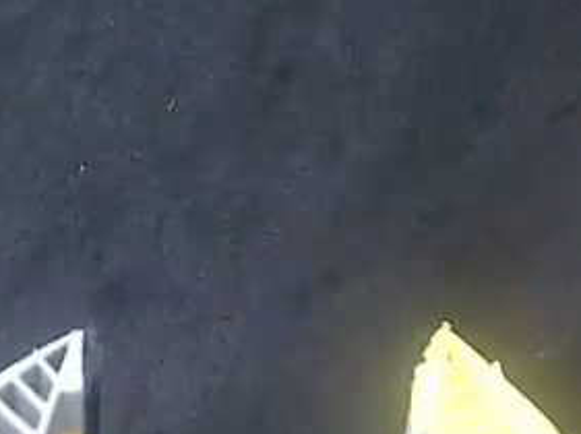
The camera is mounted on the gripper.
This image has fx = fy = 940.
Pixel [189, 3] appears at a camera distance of 243 mm.
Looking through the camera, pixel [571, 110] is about 230 mm away.
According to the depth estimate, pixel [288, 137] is 236 mm from the camera.
